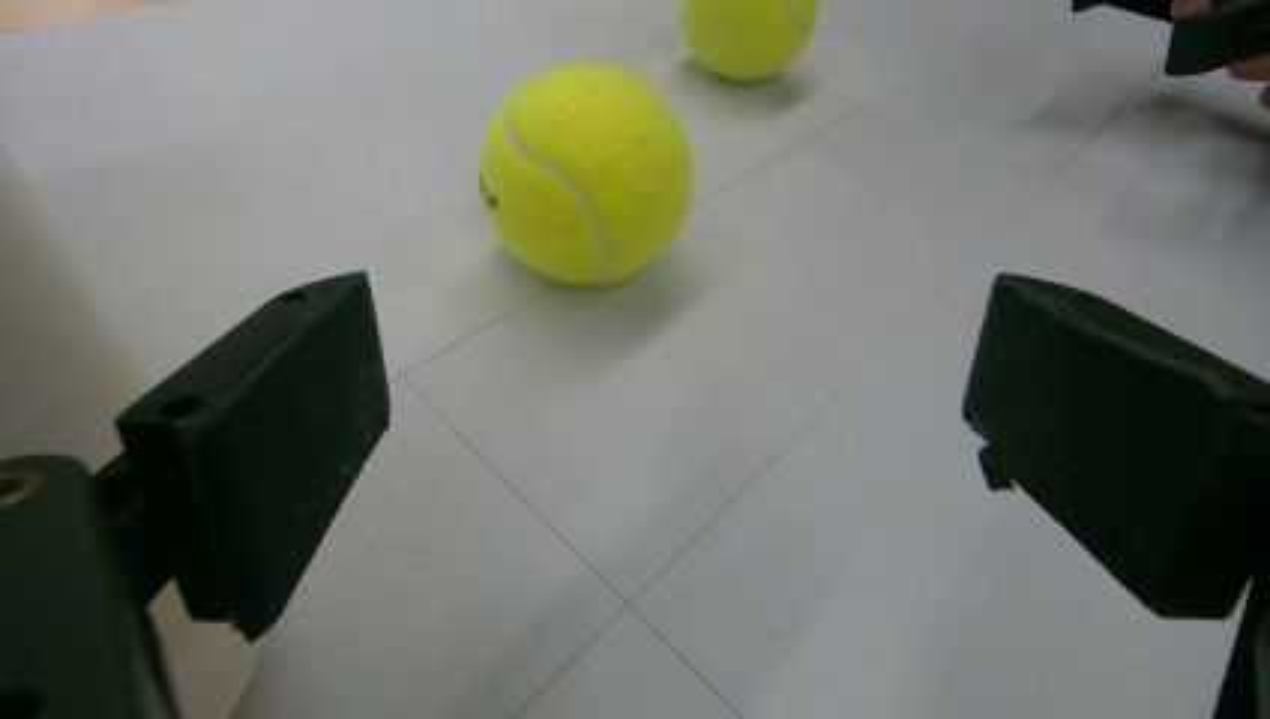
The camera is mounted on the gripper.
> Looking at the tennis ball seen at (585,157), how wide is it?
around 0.061 meters
